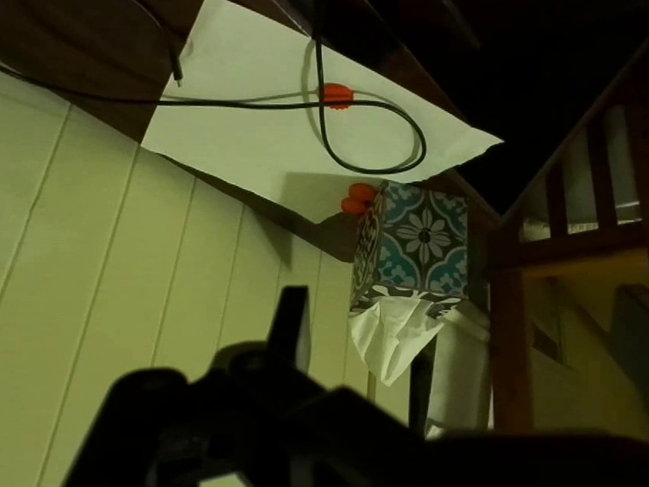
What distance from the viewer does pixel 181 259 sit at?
68.3 centimetres

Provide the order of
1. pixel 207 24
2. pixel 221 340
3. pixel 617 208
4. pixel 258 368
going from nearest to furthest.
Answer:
pixel 258 368 → pixel 207 24 → pixel 221 340 → pixel 617 208

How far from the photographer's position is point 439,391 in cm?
100.3

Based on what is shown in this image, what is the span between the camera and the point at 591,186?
118.9 cm

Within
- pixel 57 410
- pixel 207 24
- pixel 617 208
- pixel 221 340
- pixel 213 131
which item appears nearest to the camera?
pixel 207 24

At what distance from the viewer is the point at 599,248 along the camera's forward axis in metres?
1.102

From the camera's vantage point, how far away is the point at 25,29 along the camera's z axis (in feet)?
1.748

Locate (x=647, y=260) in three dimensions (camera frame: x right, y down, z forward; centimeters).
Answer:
(62.0, 3.3, 105.1)

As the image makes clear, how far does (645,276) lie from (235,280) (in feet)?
2.783

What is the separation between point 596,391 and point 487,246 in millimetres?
478

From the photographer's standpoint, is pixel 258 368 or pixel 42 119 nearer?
pixel 258 368

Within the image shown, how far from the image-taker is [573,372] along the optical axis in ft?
4.268

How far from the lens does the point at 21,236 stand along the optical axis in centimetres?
55.3

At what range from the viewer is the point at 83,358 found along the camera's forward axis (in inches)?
22.53

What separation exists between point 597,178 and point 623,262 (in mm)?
202

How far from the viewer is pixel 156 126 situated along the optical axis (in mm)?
632

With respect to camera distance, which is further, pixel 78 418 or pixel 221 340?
pixel 221 340

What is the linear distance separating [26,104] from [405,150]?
0.390 m

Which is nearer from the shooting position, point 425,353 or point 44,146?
point 44,146

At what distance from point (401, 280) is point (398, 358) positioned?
12.7cm

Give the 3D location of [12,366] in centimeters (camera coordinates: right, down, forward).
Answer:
(-27.7, 10.9, 52.3)

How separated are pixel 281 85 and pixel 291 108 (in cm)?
2.6

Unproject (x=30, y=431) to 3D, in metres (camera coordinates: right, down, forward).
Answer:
(-0.261, 0.167, 0.523)
